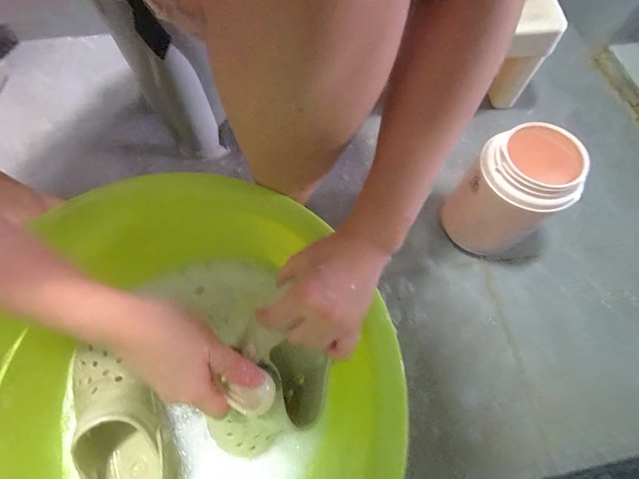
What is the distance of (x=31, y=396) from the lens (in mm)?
389

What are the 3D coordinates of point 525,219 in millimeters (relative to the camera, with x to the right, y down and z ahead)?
(257, -25, 390)

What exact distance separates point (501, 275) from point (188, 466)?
1.697ft

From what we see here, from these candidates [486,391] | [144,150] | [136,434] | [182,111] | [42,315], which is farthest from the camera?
[144,150]

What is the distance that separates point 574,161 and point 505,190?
93mm

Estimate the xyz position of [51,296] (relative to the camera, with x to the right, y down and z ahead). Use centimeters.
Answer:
(-19.8, 4.2, 23.1)

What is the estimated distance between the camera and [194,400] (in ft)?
0.877

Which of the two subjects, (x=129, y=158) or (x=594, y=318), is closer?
(x=594, y=318)

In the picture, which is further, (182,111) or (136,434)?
(182,111)

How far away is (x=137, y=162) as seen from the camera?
0.632m

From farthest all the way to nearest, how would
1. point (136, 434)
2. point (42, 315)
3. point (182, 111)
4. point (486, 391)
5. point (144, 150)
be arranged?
point (144, 150), point (182, 111), point (486, 391), point (136, 434), point (42, 315)

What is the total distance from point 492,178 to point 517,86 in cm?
36.7

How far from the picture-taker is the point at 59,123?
2.211 ft

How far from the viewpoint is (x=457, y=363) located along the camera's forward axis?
458mm

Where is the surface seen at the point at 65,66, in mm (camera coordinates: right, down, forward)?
(-578, -394, 711)

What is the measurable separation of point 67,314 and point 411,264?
0.439 meters

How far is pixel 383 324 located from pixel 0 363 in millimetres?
427

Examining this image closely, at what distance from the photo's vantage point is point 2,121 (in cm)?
64.4

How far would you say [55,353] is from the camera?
1.398ft

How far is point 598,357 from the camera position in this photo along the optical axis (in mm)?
446

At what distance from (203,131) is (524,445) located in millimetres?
680

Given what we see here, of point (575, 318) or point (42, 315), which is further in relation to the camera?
point (575, 318)

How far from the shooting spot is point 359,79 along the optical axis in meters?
0.185
